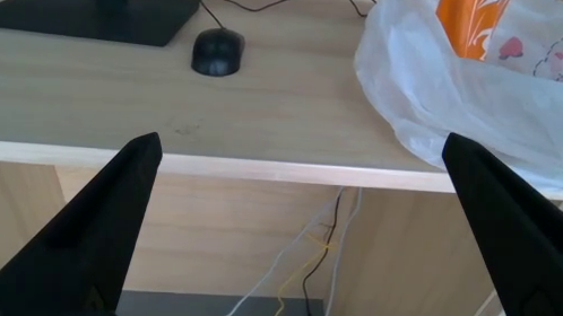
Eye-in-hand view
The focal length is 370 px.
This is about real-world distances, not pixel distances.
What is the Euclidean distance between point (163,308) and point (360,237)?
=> 638 mm
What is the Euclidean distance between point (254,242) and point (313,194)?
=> 224 mm
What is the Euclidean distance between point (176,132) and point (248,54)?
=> 164 mm
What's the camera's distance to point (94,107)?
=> 303 mm
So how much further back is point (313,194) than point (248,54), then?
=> 469 mm
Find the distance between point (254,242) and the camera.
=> 982 mm
